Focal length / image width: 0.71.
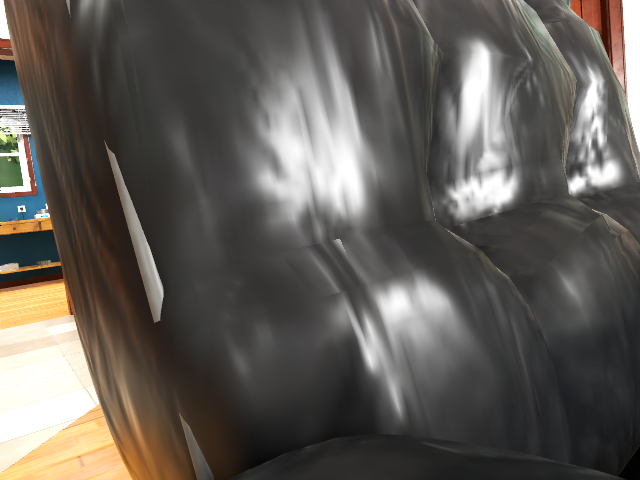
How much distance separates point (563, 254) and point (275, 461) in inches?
10.23

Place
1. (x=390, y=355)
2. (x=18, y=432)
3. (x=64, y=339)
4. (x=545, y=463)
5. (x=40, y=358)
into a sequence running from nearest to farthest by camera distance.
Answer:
(x=545, y=463) → (x=390, y=355) → (x=18, y=432) → (x=40, y=358) → (x=64, y=339)

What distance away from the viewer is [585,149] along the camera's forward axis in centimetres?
51.0

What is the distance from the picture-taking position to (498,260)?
320 mm

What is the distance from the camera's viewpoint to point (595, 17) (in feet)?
10.14

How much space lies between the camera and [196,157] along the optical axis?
20.4 centimetres

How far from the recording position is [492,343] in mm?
240

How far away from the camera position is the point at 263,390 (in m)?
0.19

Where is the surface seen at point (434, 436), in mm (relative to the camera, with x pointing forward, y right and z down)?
(205, 51, 87)

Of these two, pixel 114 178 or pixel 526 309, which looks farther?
pixel 526 309

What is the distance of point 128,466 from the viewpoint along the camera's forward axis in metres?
0.27

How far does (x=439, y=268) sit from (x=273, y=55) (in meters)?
0.13

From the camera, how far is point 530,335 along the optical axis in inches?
10.38

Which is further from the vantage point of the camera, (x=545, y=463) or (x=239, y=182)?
(x=239, y=182)

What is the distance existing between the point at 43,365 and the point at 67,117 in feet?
8.58

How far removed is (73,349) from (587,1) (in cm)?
391.3

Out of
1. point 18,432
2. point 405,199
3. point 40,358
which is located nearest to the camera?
point 405,199

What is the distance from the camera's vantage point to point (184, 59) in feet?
0.68

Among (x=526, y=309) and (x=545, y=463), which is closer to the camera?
(x=545, y=463)

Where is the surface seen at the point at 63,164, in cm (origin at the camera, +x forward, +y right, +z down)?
(25.4, -14.1, -4.1)

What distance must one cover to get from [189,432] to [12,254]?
7.29 meters

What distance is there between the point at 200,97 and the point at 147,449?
17.5cm

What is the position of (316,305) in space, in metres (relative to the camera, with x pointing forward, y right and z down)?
(0.195, -0.001, 0.028)
